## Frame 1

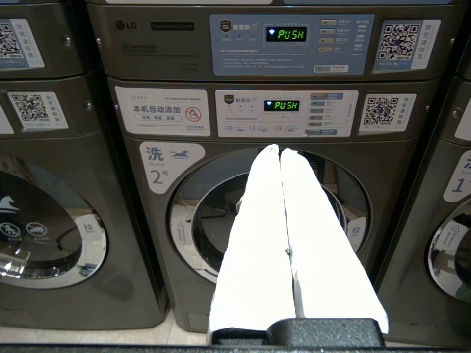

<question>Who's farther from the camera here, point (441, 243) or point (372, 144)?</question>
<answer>point (441, 243)</answer>
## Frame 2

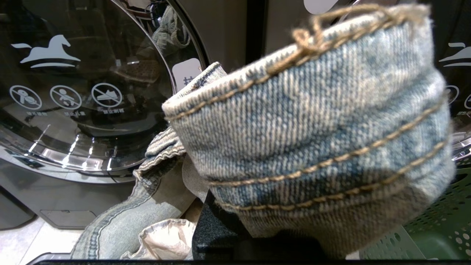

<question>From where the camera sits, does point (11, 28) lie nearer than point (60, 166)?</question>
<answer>yes</answer>
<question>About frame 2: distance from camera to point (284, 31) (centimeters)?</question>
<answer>37.3</answer>
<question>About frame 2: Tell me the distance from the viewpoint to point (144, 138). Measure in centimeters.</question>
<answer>52.8</answer>
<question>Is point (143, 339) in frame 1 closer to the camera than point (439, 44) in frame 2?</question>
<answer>no</answer>
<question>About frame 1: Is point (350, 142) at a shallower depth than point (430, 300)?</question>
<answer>yes</answer>
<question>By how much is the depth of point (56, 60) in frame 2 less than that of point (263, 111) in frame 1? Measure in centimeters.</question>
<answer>24.2</answer>
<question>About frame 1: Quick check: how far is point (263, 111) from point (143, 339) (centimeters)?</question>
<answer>100.5</answer>
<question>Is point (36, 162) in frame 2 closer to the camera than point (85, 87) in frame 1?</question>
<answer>yes</answer>
